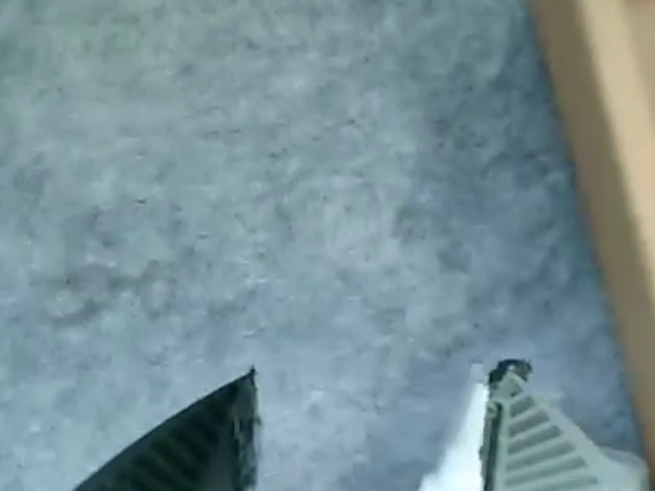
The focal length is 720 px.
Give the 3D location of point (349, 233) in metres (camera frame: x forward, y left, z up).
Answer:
(0.152, -0.004, 0.002)

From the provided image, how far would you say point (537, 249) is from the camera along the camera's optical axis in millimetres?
148

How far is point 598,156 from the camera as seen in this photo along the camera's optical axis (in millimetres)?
126

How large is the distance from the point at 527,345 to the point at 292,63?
0.075 metres

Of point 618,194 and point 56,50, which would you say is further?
point 56,50

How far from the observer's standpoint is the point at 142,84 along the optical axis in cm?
15.6

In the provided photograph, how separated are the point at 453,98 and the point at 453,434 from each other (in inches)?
2.66

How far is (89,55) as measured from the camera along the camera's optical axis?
0.517ft

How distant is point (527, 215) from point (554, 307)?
0.019m

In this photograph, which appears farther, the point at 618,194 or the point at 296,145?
the point at 296,145

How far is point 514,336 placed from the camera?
0.489ft

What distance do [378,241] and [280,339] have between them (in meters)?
0.030

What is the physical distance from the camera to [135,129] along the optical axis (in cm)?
15.7

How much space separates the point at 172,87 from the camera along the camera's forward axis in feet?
0.510

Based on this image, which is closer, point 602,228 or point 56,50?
point 602,228

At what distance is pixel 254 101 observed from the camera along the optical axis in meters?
0.153

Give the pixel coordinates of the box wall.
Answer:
[617, 228]

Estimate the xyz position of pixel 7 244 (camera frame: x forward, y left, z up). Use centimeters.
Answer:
(16.2, 7.3, 0.0)
